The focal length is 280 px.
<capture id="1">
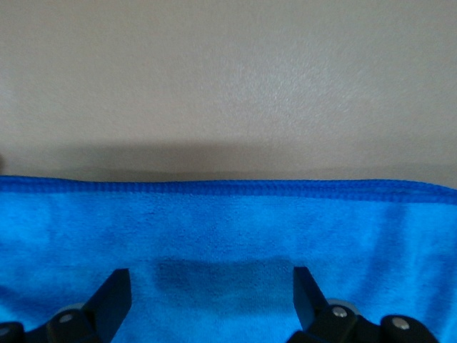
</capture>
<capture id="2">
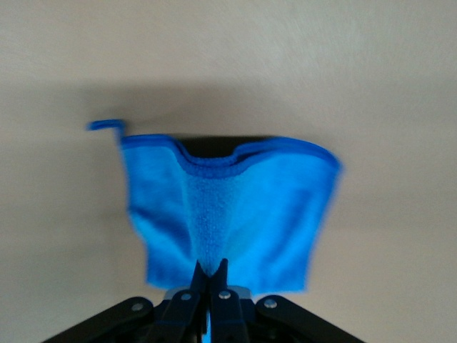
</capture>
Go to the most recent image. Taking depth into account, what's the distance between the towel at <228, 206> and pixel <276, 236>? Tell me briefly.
Straight line: 2.1 in.
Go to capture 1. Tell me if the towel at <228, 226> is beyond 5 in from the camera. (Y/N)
Y
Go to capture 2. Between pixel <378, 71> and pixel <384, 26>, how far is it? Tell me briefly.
1.1 in
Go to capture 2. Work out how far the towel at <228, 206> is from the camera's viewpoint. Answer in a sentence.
It's about 7.4 in away.
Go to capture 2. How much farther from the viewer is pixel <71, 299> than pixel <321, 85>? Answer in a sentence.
Pixel <71, 299> sits 2.4 in further back.
